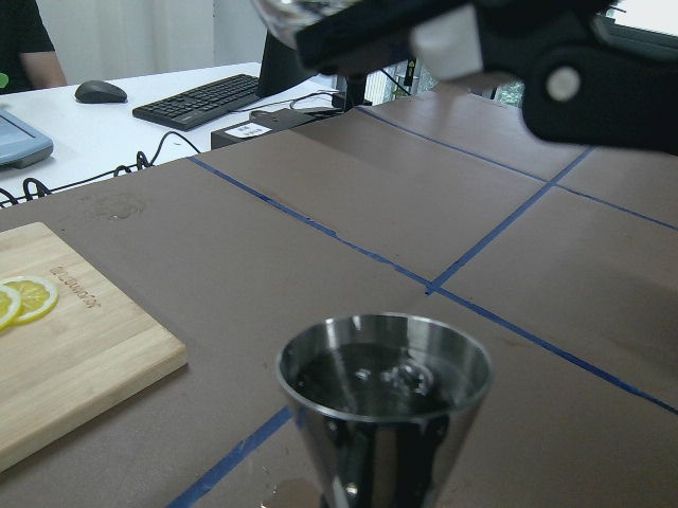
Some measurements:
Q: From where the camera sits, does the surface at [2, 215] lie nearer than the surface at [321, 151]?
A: Yes.
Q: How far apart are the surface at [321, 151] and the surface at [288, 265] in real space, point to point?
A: Somewhere around 0.322 m.
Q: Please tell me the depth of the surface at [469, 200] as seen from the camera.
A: About 0.700 m.
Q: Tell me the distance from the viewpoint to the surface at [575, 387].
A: Its depth is about 0.412 m.
